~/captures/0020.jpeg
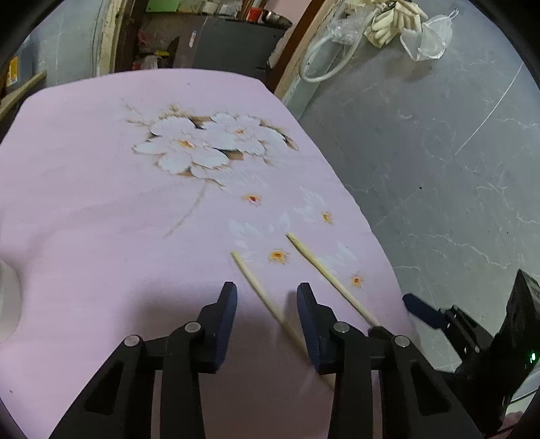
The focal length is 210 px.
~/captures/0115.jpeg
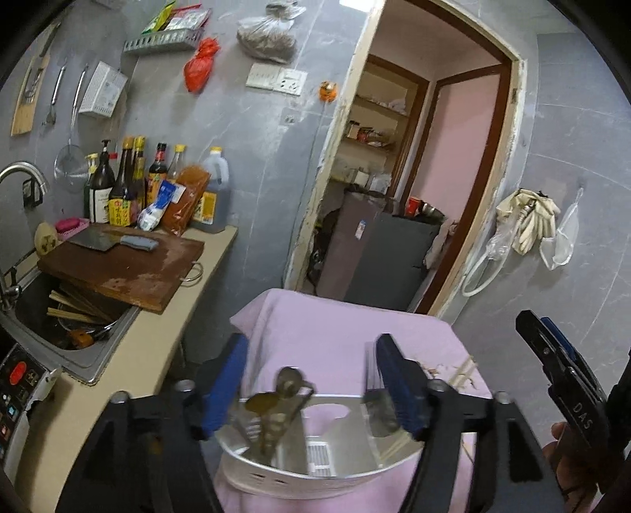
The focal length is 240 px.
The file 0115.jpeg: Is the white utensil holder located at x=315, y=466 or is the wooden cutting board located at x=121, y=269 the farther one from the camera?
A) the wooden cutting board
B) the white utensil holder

A

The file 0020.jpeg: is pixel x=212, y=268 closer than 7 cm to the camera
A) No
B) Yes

A

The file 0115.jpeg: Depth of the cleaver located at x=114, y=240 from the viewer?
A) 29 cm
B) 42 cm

B

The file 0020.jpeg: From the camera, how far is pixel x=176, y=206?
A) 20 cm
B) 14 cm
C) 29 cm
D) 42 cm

B

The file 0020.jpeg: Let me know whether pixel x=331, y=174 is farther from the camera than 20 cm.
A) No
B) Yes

B

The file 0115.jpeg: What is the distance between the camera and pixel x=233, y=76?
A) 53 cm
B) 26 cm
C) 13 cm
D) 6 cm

A

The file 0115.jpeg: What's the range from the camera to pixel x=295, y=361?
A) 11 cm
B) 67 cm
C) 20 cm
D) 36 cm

D

